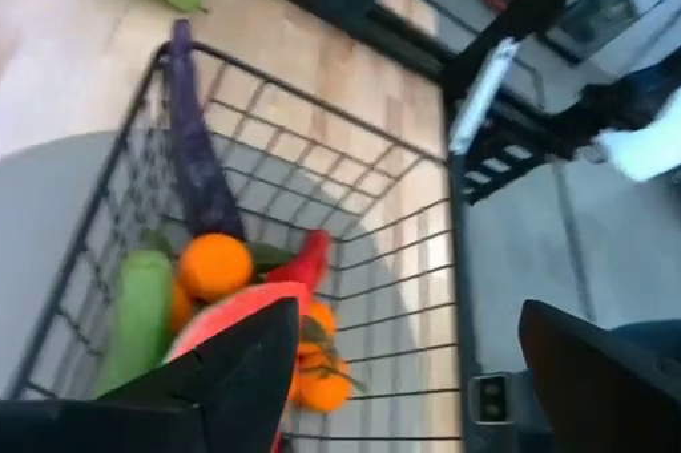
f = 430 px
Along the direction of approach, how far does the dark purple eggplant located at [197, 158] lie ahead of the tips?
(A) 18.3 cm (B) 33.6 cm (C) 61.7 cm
A

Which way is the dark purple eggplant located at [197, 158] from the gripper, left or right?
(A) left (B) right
A

